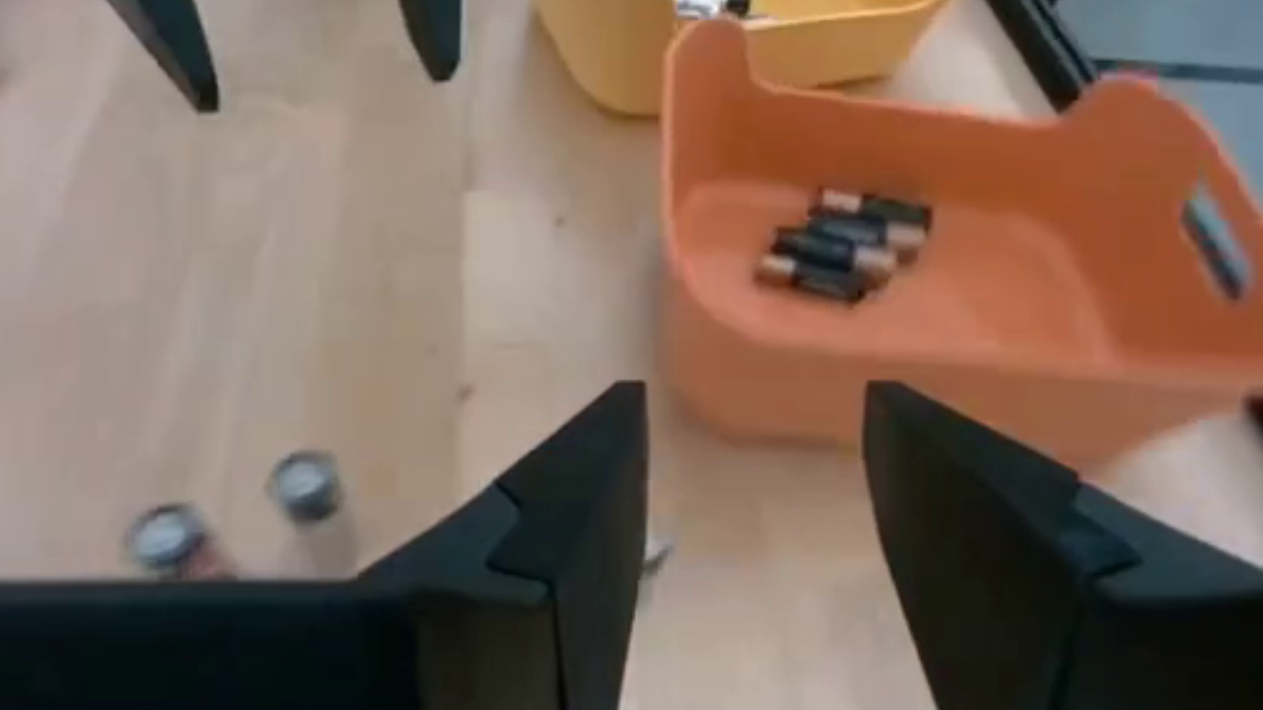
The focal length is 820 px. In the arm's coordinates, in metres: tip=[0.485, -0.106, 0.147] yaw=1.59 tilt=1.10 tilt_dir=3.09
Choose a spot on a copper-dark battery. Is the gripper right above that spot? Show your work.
Copper-dark battery: pixel (173, 548)
Where the gripper would land: (641, 705)
Gap right in the image ≈ -0.109 m
Gap up in the image ≈ 0.015 m
Image right, in the arm's axes = (cos(yaw), sin(yaw)) = (cos(1.59), sin(1.59)) = (-0.019, 1.000)
Image up, in the arm's axes = (-sin(yaw), cos(yaw)) = (-1.000, -0.019)
Move = gap right × image right + gap up × image up = -0.109 × (-0.019, 1.000) + 0.015 × (-1.000, -0.019) = (-0.013, -0.109) m
New position = tip + move = (0.485, -0.106) + (-0.013, -0.109) = (0.472, -0.215) m
Length of the move = √((-0.013)² + (-0.109)²) = 0.110 m
Lined up (within 0.02 m)? 0.110 ≥ 0.02, so no
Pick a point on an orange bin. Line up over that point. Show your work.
Orange bin: pixel (1059, 321)
Where the gripper would land: (641, 705)
Gap right in the image ≈ 0.162 m
Gap up in the image ≈ 0.146 m
Image right, in the arm's axes = (cos(yaw), sin(yaw)) = (cos(1.59), sin(1.59)) = (-0.019, 1.000)
Image up, in the arm's axes = (-sin(yaw), cos(yaw)) = (-1.000, -0.019)
Move = gap right × image right + gap up × image up = 0.162 × (-0.019, 1.000) + 0.146 × (-1.000, -0.019) = (-0.149, 0.159) m
New position = tip + move = (0.485, -0.106) + (-0.149, 0.159) = (0.336, 0.053) m
Length of the move = √((-0.149)² + 0.159²) = 0.218 m
Lined up before moving (within 0.02 m)? 0.218 ≥ 0.02, so no
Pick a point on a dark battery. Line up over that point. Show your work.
Dark battery: pixel (854, 203)
Where the gripper would land: (641, 705)
Gap right in the image ≈ 0.077 m
Gap up in the image ≈ 0.183 m
Image right, in the arm's axes = (cos(yaw), sin(yaw)) = (cos(1.59), sin(1.59)) = (-0.019, 1.000)
Image up, in the arm's axes = (-sin(yaw), cos(yaw)) = (-1.000, -0.019)
Move = gap right × image right + gap up × image up = 0.077 × (-0.019, 1.000) + 0.183 × (-1.000, -0.019) = (-0.184, 0.074) m
New position = tip + move = (0.485, -0.106) + (-0.184, 0.074) = (0.301, -0.032) m
Length of the move = √((-0.184)² + 0.074²) = 0.198 m
Lined up before moving (within 0.02 m)? 0.198 ≥ 0.02, so no
